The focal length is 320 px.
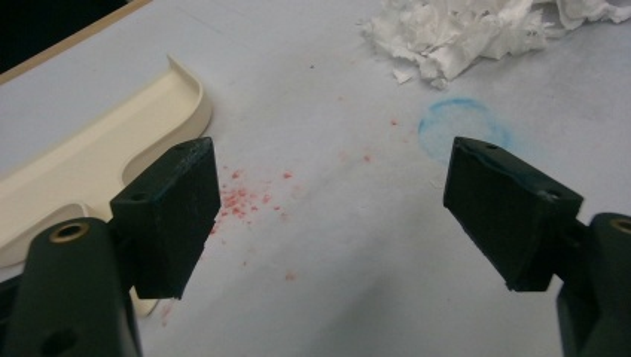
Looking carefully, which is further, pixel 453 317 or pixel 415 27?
pixel 415 27

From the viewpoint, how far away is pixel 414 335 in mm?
125

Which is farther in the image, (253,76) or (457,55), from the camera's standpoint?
(253,76)

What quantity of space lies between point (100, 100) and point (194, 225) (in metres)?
0.253

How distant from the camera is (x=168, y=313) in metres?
0.152

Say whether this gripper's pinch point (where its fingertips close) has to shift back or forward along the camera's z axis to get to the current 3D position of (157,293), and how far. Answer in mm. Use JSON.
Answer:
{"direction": "back", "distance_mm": 30}

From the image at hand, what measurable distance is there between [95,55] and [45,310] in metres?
0.364

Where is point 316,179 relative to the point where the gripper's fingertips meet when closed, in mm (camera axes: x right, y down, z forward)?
(-4, 5, 70)

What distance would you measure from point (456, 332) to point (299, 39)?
23.1 centimetres

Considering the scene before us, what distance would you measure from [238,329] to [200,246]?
67 millimetres

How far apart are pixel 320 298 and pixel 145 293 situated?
0.080 m

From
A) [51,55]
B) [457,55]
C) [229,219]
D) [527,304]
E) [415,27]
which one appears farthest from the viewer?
[51,55]

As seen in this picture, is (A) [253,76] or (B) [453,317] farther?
(A) [253,76]

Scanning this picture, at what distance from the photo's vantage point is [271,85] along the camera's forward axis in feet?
0.768

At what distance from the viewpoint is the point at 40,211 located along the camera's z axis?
210mm

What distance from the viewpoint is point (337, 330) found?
132mm

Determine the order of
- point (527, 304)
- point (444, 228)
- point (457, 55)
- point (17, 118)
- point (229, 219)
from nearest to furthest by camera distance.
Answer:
point (527, 304)
point (444, 228)
point (229, 219)
point (457, 55)
point (17, 118)

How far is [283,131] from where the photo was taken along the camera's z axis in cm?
20.4

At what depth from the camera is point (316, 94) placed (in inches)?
8.57

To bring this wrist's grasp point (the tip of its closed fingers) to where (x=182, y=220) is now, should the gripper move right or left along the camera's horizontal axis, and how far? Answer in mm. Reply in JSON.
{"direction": "left", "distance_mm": 39}

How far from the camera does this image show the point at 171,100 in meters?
0.248

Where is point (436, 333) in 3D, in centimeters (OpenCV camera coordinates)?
(4.7, 6.0, 12.4)

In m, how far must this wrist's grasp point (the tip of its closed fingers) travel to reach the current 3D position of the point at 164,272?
0.058

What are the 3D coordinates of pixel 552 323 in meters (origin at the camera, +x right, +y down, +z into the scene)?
(0.087, 0.053, 0.117)

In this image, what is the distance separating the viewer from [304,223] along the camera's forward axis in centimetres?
16.4

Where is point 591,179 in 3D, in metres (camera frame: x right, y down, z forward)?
(0.124, 0.000, 0.144)
